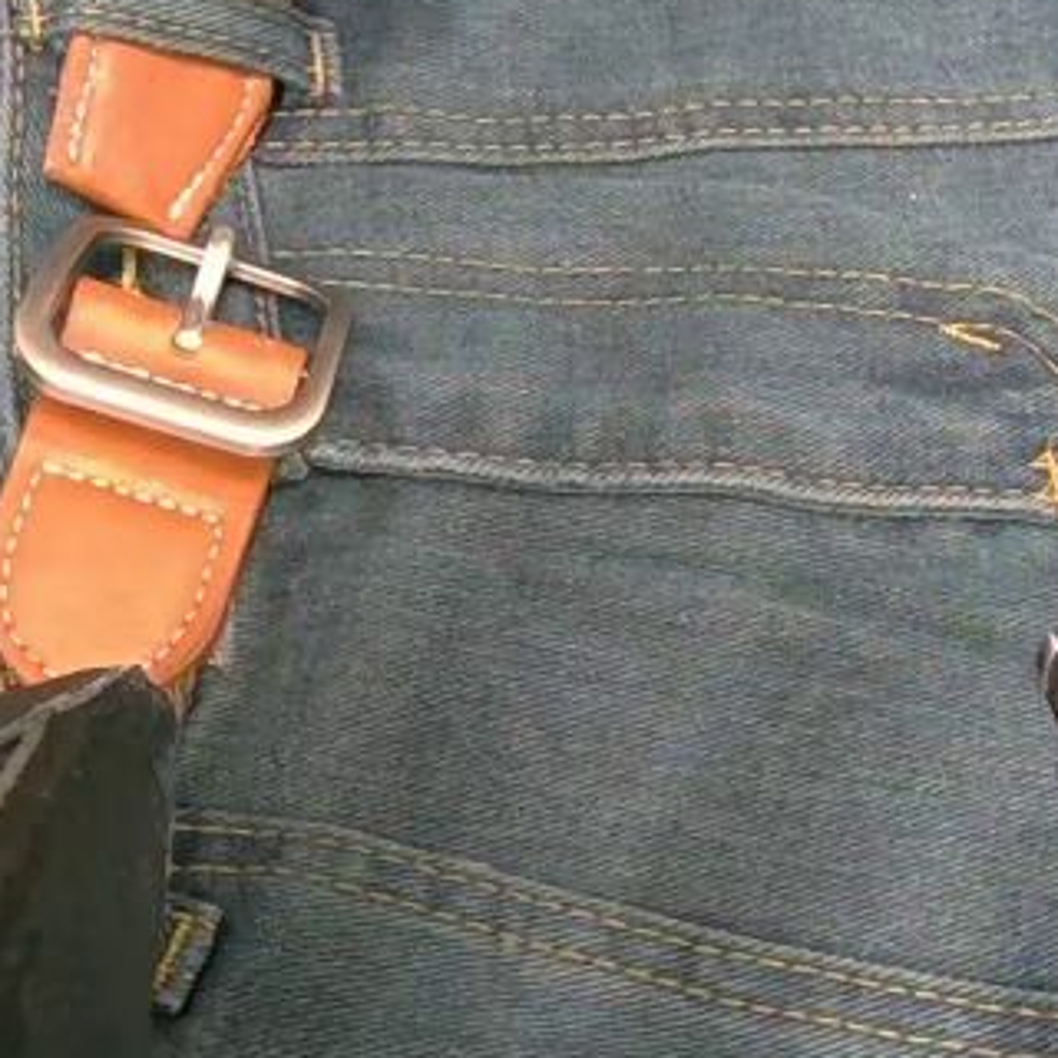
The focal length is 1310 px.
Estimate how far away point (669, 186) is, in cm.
19.6
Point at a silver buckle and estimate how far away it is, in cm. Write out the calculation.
Location: (249, 431)
Opposite edges: (31, 286), (334, 369)
Size in the image = √((334 - 31)² + (369 - 286)²) = 314 px
Actual size ≈ 3.6 cm
Distance from the camera = focal length · actual size / size in the image = 1310 · 3.6 / 314 = 15.0 cm
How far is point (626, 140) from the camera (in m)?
0.199
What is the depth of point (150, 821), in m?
0.092
